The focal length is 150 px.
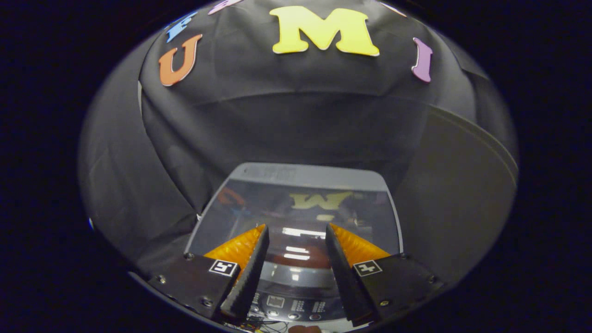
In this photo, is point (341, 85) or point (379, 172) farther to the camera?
point (379, 172)

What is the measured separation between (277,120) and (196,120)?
0.42 m

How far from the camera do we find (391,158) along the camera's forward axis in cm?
64.2

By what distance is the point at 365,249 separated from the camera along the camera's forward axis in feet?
0.31

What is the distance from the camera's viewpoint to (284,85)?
44.8 centimetres

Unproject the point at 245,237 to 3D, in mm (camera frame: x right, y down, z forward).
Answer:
(-52, 75, 120)

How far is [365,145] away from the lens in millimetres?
607

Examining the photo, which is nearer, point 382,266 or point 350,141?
point 382,266

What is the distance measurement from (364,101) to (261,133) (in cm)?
44.3

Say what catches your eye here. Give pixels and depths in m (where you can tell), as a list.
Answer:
- dark glossy lid (296,218)
- cloth wall (296,120): 0.551 m

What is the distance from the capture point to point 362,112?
1.634ft

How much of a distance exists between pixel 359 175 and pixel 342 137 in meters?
0.34

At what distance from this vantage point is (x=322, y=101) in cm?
48.3

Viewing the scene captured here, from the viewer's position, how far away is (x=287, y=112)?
527 mm

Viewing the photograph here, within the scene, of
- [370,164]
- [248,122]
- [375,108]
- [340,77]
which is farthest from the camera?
[370,164]

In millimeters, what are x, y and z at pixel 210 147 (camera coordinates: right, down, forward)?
(-466, -126, 669)

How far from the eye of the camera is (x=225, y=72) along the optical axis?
0.40 m

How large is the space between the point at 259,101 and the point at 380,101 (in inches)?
18.31
